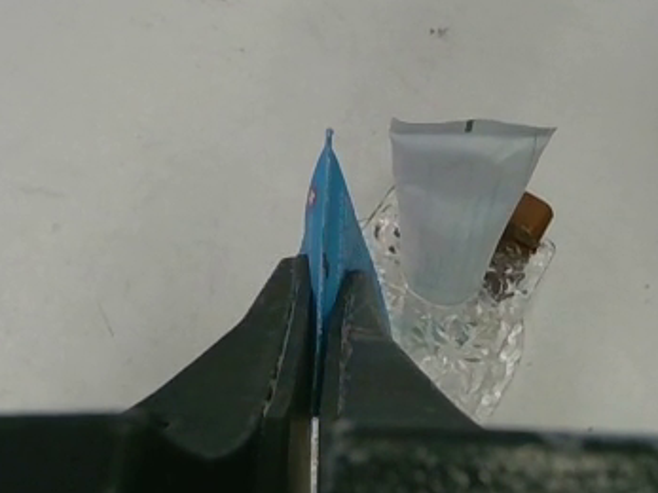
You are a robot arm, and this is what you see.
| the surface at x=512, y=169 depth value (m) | 0.230 |
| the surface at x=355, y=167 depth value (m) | 0.415 |
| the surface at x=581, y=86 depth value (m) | 0.451 |
